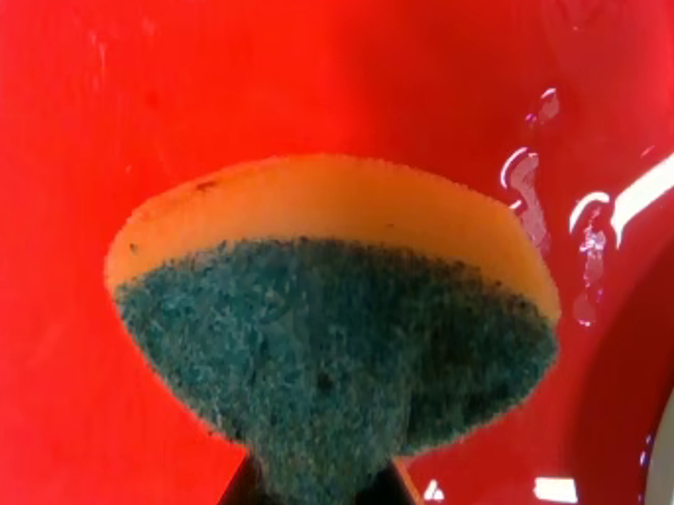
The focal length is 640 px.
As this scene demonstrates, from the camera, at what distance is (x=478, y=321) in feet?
0.26

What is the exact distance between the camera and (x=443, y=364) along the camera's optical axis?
79mm

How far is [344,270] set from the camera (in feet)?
0.24

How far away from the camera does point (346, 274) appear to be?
74 millimetres

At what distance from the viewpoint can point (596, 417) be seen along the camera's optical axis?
18.0 cm

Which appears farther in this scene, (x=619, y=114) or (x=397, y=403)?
(x=619, y=114)

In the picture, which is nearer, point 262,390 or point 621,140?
point 262,390

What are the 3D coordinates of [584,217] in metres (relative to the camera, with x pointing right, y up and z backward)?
(0.062, 0.009, -0.162)

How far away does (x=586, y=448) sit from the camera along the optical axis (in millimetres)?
183

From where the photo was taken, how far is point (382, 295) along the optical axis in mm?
74

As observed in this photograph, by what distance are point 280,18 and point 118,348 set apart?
8.1 cm

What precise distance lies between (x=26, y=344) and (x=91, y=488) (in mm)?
40

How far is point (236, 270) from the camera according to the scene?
0.243 ft

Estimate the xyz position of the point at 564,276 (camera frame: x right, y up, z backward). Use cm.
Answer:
(5.8, -0.6, -16.5)

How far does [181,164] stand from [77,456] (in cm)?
7.4

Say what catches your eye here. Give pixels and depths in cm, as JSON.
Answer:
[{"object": "green-and-yellow sponge", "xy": [331, 321], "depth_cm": 7.3}]

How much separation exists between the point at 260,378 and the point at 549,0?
0.379 feet

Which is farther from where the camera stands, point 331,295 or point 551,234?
point 551,234
